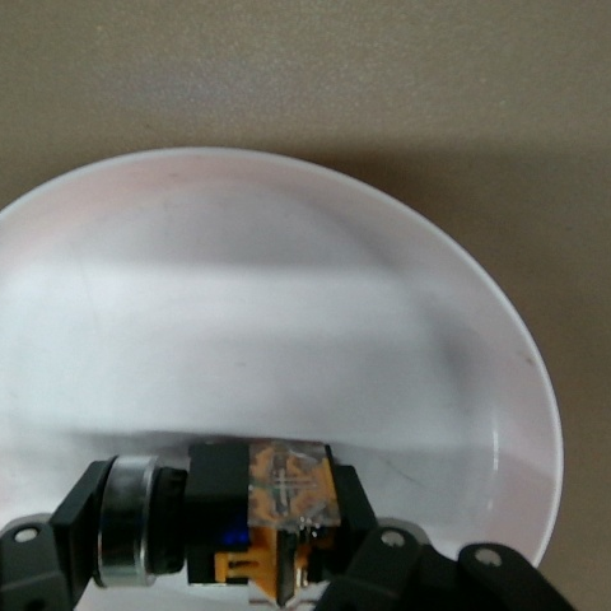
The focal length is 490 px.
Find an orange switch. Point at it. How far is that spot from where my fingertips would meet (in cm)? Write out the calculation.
Where the fingertips would meet: pixel (226, 486), depth: about 16.4 cm
Orange switch: pixel (264, 519), depth: about 12.2 cm
Ahead = object depth - fingertip depth = 12.2 - 16.4 = -4.2 cm
Right of the fingertips: about 1.2 cm
Down from the fingertips: about -0.7 cm
Distance = sqrt(ahead^2 + right^2 + down^2) = sqrt((-4.2)^2 + 1.2^2 + (-0.7)^2) = 4.4 cm
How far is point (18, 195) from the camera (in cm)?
14.1
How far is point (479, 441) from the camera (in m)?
0.143
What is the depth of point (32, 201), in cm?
11.9
